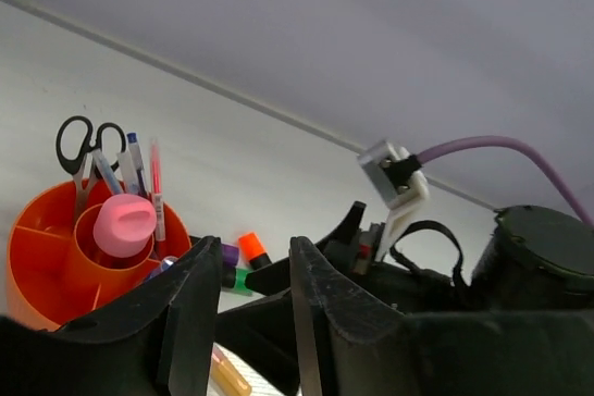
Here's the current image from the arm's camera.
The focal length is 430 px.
The estimated depth of the yellow marker from the camera is 42.5 cm.
The forward offset of the small scissors from the gripper's fingertips along the gripper's axis is 17.4 cm.
Measured left/right from the fingertips, the small scissors sit 16.4 cm to the left.
For alignment with the yellow marker, the direction of travel is left.
